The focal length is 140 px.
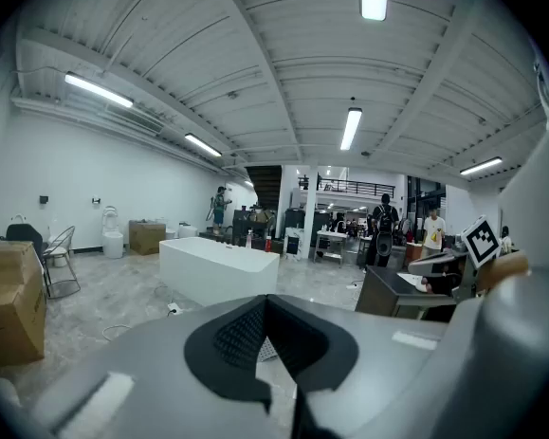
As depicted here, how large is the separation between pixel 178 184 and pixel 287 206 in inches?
145.03

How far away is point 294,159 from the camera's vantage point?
4258mm

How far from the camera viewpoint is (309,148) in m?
3.642

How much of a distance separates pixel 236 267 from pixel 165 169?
388.8 centimetres

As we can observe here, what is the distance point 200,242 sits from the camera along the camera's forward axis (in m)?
1.930

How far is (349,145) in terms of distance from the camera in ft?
8.375

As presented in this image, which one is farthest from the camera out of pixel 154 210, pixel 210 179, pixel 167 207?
pixel 210 179

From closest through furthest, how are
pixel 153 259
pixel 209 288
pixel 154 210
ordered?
1. pixel 209 288
2. pixel 153 259
3. pixel 154 210

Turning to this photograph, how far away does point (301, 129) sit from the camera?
9.217 feet

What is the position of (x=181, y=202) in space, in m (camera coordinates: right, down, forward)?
(-2.889, -0.561, 3.968)

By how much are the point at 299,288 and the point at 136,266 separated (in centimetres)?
276.2

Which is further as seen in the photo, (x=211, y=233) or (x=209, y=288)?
(x=211, y=233)

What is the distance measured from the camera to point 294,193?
5.707m

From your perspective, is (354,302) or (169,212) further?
(169,212)

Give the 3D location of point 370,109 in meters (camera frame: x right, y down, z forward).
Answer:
(1.611, -1.846, 1.839)

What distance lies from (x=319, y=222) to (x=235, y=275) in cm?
334.6

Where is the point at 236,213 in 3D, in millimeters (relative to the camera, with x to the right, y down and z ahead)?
(-1267, -197, 4683)

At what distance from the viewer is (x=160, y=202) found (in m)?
3.265

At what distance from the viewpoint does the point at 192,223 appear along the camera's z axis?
14.701ft

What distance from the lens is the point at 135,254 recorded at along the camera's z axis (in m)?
2.203

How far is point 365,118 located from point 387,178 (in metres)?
8.365

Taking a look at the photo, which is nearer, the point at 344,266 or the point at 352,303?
the point at 352,303

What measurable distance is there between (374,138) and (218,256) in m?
3.743
